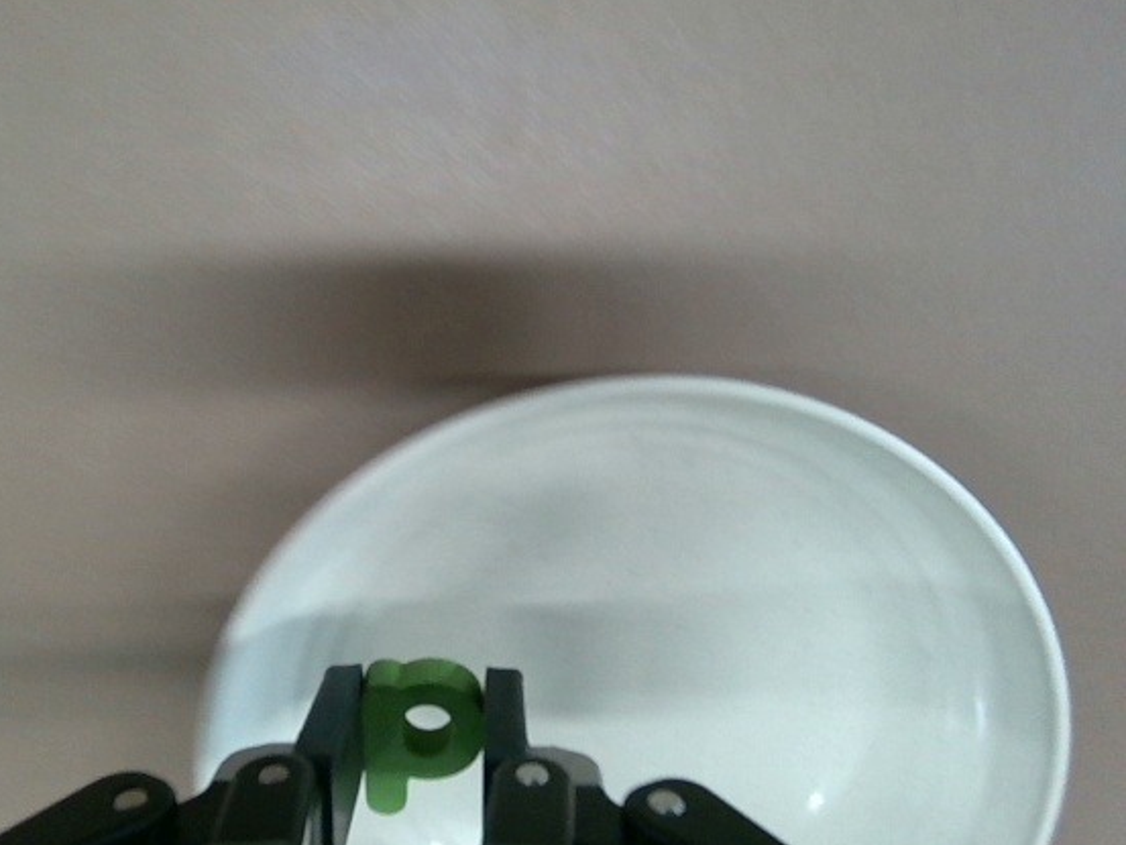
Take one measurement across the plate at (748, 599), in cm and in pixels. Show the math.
True size ≈ 17.3 cm
Edge pixels: (280, 546), (1066, 696)
Apparent size = √((1066 - 280)² + (696 - 546)²) = 800 px
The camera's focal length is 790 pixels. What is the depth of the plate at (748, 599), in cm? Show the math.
Distance = focal length · true size / apparent size = 790 · 17.3 / 800 = 17.1 cm
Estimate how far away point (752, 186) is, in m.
0.17
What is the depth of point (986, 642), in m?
0.18
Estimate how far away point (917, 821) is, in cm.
19.6
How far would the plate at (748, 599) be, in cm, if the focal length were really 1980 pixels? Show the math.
Distance = focal length · true size / apparent size = 1980 · 17.3 / 800 = 42.8 cm
